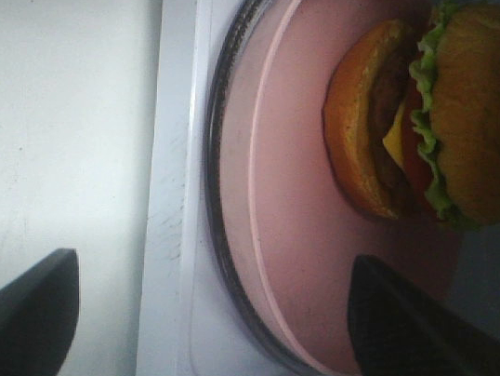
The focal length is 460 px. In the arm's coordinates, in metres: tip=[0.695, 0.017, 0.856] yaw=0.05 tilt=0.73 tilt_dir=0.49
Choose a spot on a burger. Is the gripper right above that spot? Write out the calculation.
Burger: pixel (443, 112)
Going straight down, the gripper lands at: (59, 220)
Error right in the picture ~ 0.121 m
Error up in the picture ~ 0.047 m
Picture right, in the arm's axes = (cos(yaw), sin(yaw)) = (cos(0.05), sin(0.05)) = (0.999, 0.050)
Picture up, in the arm's axes = (-sin(yaw), cos(yaw)) = (-0.050, 0.999)
Move = error right * picture right + error up * picture up = 0.121 * (0.999, 0.050) + 0.047 * (-0.050, 0.999) = (0.119, 0.053) m
Target = tip + move = (0.695, 0.017) + (0.119, 0.053) = (0.814, 0.070) m
Length of the move = sqrt(0.119**2 + 0.053**2) = 0.130 m
Lined up (within 0.02 m)? 0.130 >= 0.02, so no
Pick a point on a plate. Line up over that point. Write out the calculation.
Plate: pixel (295, 200)
Going straight down, the gripper lands at: (59, 220)
Error right in the picture ~ 0.102 m
Error up in the picture ~ 0.004 m
Picture right, in the arm's axes = (cos(yaw), sin(yaw)) = (cos(0.05), sin(0.05)) = (0.999, 0.050)
Picture up, in the arm's axes = (-sin(yaw), cos(yaw)) = (-0.050, 0.999)
Move = error right * picture right + error up * picture up = 0.102 * (0.999, 0.050) + 0.004 * (-0.050, 0.999) = (0.102, 0.009) m
Target = tip + move = (0.695, 0.017) + (0.102, 0.009) = (0.797, 0.026) m
Length of the move = sqrt(0.102**2 + 0.009**2) = 0.102 m
Lined up to begin with (within 0.02 m)? 0.102 >= 0.02, so no
